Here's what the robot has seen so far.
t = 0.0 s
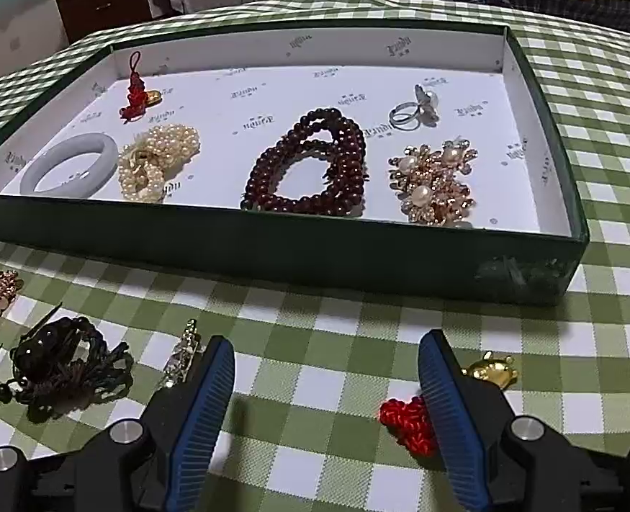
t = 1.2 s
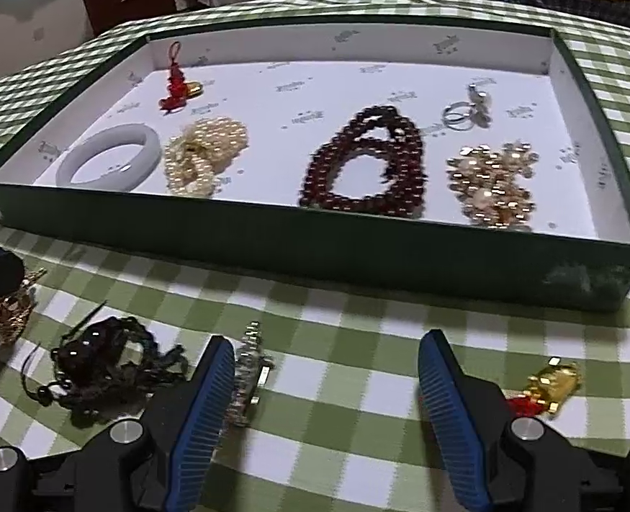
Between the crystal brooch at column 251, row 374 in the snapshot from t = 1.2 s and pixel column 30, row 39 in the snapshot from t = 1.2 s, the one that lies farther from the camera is pixel column 30, row 39 in the snapshot from t = 1.2 s.
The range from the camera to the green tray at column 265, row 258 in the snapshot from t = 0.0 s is sixteen centimetres.
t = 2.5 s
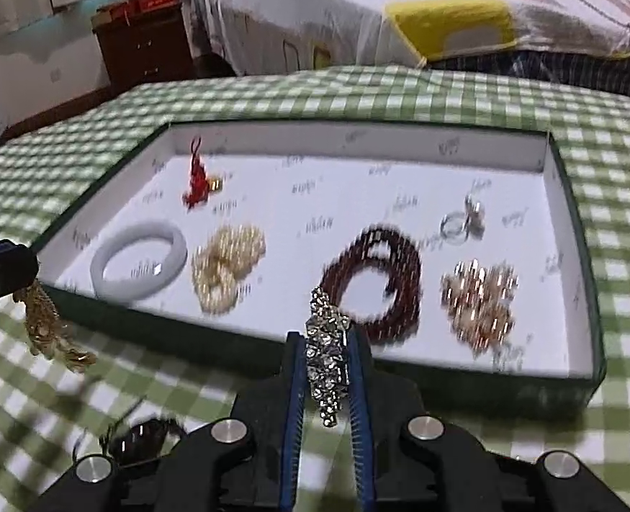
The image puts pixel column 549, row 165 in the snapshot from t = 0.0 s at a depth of sixteen centimetres.
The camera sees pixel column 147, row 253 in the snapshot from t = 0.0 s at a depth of seventeen centimetres.
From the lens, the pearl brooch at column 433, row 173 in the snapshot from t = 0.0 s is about eighteen centimetres away.
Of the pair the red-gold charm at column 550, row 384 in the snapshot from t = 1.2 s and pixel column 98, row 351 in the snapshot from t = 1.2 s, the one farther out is pixel column 98, row 351 in the snapshot from t = 1.2 s.
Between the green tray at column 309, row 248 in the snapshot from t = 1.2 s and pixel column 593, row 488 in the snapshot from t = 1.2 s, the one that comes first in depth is pixel column 593, row 488 in the snapshot from t = 1.2 s.
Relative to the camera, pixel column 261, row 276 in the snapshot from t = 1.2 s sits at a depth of seventeen centimetres.
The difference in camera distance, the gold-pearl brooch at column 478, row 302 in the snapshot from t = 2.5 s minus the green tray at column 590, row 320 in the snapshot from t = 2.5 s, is four centimetres.
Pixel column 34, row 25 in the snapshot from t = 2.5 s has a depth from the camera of one hundred eighty-four centimetres.
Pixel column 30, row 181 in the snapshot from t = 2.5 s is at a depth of forty-two centimetres.
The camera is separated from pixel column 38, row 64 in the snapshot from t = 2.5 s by one hundred ninety-eight centimetres.
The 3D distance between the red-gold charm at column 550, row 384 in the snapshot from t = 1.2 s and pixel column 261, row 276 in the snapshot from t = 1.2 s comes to eleven centimetres.
